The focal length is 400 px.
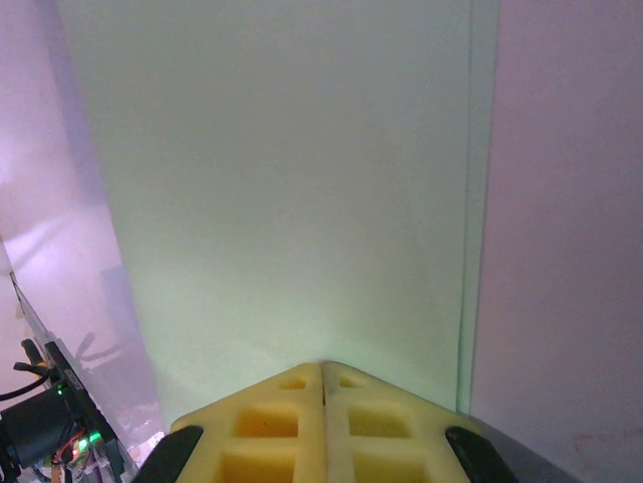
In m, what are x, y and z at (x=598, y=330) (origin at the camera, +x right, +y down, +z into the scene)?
(0.036, 0.011, 0.050)

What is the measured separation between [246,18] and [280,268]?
5.3 cm

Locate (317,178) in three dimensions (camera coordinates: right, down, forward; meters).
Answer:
(0.000, -0.012, 0.077)

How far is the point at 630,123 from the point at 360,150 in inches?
1.46

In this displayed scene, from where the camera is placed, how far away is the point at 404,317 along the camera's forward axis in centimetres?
7.1

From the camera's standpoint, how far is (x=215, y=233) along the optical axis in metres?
0.111

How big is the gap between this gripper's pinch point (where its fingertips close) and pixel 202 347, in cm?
6.4

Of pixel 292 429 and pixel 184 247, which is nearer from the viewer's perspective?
pixel 292 429

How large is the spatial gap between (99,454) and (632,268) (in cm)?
47.6

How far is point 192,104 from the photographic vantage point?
0.100 metres

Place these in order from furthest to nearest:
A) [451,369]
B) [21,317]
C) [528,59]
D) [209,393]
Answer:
1. [21,317]
2. [209,393]
3. [451,369]
4. [528,59]

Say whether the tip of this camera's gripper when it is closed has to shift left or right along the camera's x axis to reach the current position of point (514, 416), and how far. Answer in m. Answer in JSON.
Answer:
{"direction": "right", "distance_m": 0.030}

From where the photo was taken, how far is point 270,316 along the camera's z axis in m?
0.103

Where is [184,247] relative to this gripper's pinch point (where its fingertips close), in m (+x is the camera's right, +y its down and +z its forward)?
(-0.045, -0.032, 0.034)

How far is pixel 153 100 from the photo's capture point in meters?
0.112

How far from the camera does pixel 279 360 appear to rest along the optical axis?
106mm

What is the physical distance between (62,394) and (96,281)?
252 millimetres

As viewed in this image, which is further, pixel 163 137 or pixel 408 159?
pixel 163 137

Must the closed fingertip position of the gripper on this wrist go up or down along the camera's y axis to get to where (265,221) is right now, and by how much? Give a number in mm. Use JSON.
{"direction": "up", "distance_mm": 38}

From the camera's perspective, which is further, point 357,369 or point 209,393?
point 209,393

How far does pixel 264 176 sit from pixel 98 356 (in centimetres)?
28.9

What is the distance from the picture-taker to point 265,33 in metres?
0.075

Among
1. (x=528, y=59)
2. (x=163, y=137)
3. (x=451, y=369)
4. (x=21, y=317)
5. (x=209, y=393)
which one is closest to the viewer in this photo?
(x=528, y=59)

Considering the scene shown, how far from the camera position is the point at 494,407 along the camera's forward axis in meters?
0.064

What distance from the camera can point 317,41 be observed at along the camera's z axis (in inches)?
2.64

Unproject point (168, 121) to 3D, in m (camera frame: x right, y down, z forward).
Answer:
(-0.042, -0.034, 0.110)
